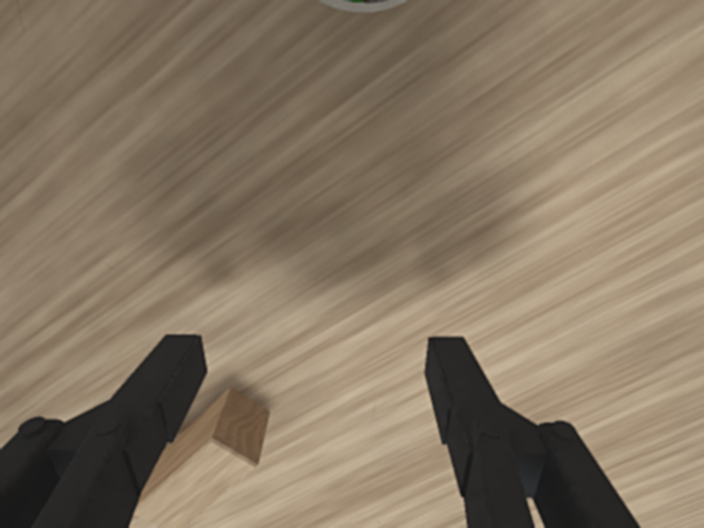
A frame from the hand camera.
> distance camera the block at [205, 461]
14.7 cm.
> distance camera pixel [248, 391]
17.0 cm.
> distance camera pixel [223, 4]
11.1 cm.
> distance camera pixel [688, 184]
13.5 cm.
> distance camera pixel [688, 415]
18.1 cm.
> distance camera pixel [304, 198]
13.5 cm.
